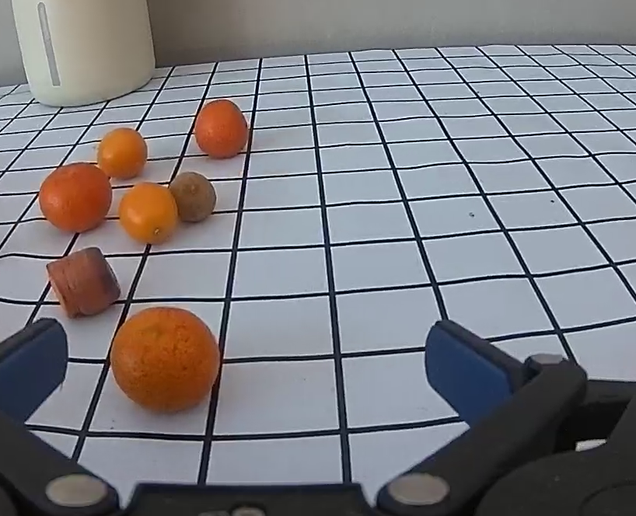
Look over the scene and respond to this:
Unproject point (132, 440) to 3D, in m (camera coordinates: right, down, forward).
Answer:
(-0.064, 0.066, 0.192)

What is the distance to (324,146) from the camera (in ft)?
1.27

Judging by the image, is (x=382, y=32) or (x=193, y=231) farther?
(x=382, y=32)

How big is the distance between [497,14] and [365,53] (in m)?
0.16

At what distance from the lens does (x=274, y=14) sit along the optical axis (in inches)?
22.69

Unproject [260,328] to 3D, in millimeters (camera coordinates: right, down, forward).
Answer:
(-23, 30, 242)

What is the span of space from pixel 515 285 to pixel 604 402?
0.581 ft

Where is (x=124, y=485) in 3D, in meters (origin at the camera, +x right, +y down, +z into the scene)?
(-0.062, 0.077, 0.175)

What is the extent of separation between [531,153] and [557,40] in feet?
1.07

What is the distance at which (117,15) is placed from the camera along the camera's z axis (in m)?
0.46

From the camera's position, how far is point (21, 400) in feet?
0.34

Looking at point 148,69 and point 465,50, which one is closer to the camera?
point 148,69

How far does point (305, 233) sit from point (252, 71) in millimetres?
298

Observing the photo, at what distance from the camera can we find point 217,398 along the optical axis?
0.21 metres

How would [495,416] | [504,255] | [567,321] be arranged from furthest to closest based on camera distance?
[504,255] → [567,321] → [495,416]

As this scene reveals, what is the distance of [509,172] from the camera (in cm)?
34.3

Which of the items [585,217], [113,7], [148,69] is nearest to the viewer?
[585,217]

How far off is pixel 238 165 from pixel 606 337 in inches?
9.68

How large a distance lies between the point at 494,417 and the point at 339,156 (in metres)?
0.31

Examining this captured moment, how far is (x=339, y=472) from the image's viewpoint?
18.0cm

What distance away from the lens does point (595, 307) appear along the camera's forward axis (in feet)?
0.77

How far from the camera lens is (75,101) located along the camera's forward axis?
48.3cm
